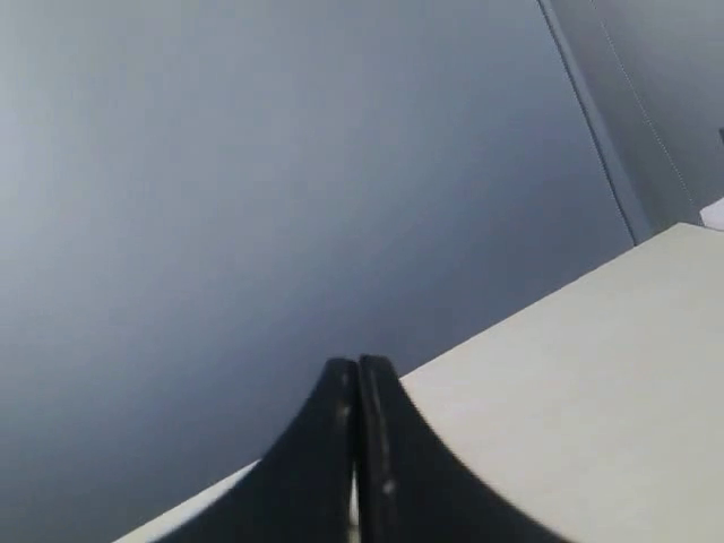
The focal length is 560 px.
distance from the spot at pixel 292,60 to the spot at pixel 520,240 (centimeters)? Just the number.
43.2

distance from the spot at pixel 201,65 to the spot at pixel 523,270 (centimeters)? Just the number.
56.0

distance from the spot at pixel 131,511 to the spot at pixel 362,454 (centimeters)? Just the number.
94.6

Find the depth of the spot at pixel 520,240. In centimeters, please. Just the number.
86.5

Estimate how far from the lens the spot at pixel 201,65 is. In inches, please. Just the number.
29.6

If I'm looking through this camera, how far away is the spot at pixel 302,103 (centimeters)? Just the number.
77.7

